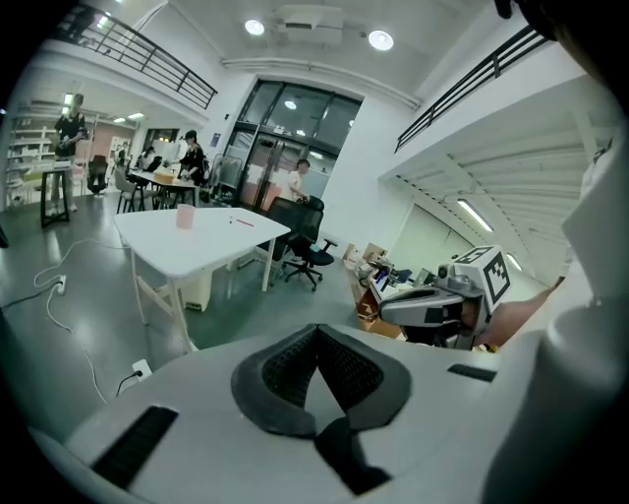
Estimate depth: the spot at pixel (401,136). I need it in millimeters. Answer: 2914 mm
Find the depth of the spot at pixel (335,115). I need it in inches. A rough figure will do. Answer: 136 in
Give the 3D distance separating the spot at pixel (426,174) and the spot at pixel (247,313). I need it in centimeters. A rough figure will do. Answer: 377 cm
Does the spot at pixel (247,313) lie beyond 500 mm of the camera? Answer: yes
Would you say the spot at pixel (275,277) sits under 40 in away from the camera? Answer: no
